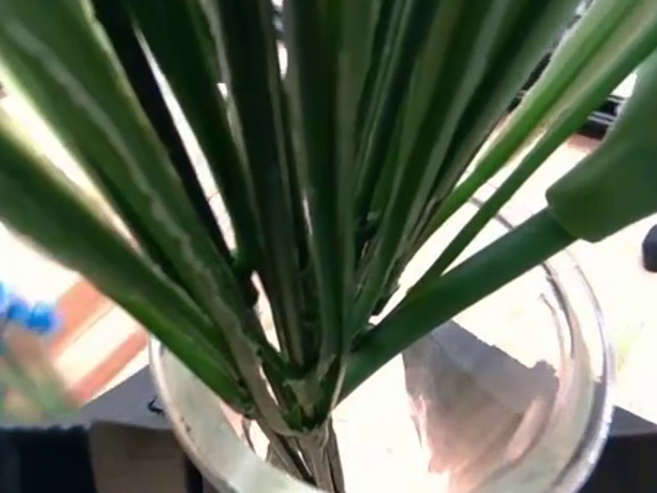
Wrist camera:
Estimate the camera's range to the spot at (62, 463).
0.033 m

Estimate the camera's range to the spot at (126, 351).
0.321 m

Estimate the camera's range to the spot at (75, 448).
0.034 m

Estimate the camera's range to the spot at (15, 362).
0.308 m

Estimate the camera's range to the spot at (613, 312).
0.376 m

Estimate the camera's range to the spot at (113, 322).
0.336 m

